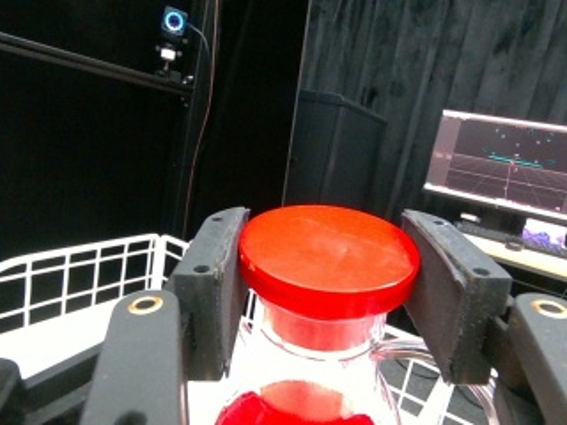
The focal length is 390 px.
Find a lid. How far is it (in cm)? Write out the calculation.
Position in the image: (330, 261)
Edge pixels: (240, 262), (419, 262)
Span in the image = 419 - 240 = 179 px
True span ≈ 3.9 cm
Depth = focal length * true span / span in the image = 390 * 3.9 / 179 = 8.5 cm
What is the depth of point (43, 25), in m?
1.01
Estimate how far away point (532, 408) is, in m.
0.06
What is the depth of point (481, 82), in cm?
176.9
